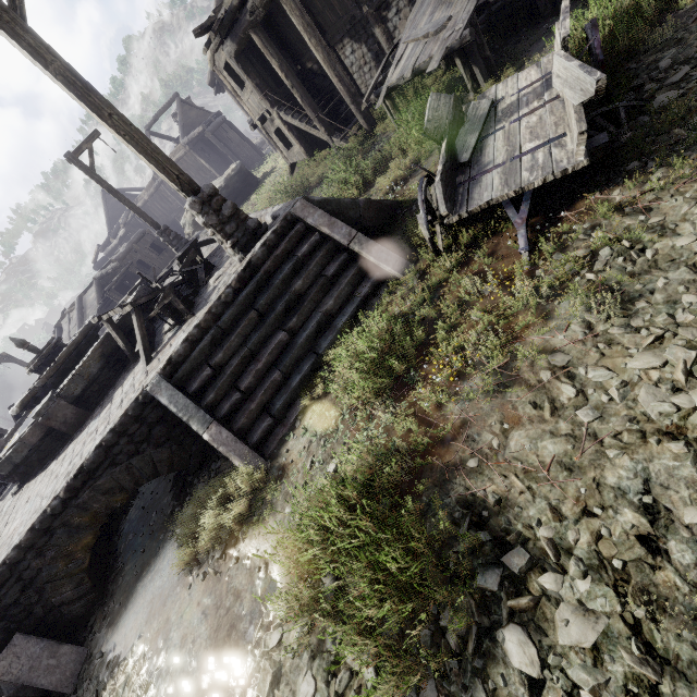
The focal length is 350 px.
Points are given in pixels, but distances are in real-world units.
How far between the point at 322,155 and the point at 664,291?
1444 centimetres

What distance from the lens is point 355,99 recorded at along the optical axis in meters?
11.1

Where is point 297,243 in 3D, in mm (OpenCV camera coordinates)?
(-858, -1780, 5902)

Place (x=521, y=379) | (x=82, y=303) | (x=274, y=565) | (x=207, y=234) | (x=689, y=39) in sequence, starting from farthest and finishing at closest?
(x=82, y=303), (x=207, y=234), (x=689, y=39), (x=274, y=565), (x=521, y=379)

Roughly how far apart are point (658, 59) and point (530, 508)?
5904 mm

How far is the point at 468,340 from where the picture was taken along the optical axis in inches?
149

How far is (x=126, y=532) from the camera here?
21.8 ft

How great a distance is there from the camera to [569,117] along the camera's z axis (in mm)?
3906

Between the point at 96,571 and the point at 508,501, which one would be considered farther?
the point at 96,571

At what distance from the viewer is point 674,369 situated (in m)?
2.46

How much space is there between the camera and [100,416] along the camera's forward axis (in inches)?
265

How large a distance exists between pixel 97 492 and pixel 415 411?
5065mm

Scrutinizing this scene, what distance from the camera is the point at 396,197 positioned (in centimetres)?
742

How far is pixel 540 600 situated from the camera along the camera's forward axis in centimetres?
223

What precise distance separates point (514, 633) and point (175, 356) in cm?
527

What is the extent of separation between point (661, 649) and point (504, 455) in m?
1.32

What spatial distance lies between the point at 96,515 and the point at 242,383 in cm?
304

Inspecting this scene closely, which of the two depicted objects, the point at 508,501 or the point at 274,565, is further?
the point at 274,565

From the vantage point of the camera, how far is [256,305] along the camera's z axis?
5.62 metres

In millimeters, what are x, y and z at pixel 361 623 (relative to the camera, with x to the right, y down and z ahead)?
(103, 2264, 2869)

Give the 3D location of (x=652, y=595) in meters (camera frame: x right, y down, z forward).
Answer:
(1.69, 1.37, 1.94)

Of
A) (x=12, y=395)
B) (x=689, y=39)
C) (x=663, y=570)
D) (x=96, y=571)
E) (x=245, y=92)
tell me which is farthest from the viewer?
(x=12, y=395)

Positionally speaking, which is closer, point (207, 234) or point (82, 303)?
point (207, 234)
